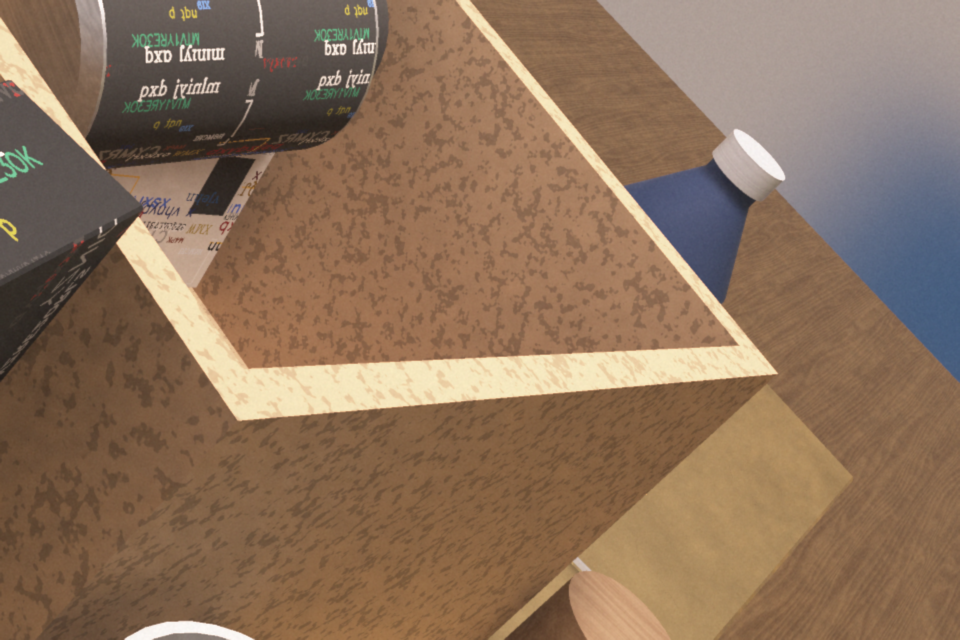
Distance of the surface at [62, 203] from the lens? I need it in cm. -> 34.2 cm
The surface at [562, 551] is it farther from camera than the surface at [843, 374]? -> no
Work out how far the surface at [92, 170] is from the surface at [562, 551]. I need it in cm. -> 31.3 cm
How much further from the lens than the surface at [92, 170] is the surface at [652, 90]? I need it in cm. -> 451.6 cm
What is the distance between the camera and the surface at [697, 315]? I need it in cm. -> 61.4 cm
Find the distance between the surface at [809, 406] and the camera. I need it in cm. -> 386.5 cm
